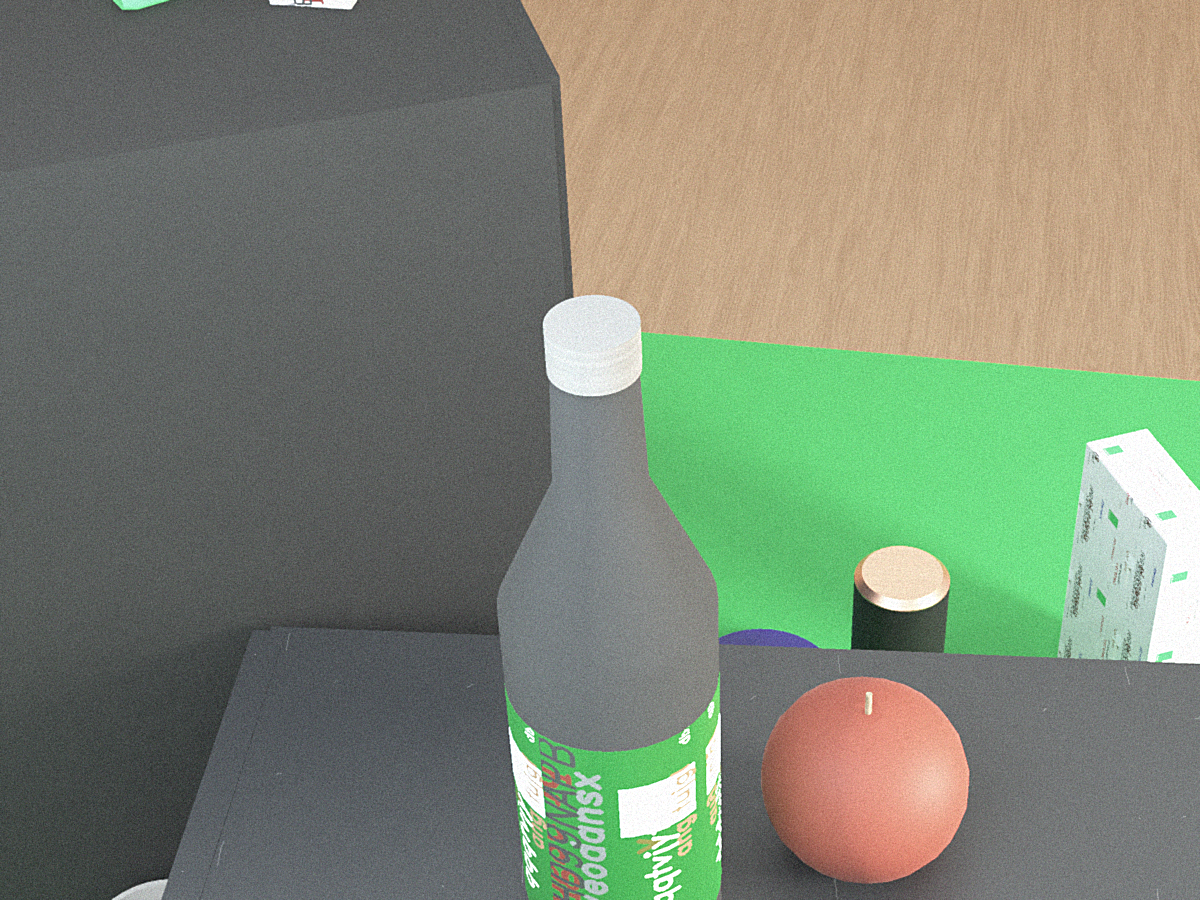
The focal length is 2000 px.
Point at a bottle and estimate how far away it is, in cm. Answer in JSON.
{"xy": [610, 645], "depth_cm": 65.4}
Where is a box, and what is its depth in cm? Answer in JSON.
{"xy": [1133, 557], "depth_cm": 111.1}
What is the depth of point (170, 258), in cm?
82.9
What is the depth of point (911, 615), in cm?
110.0
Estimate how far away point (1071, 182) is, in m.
3.475
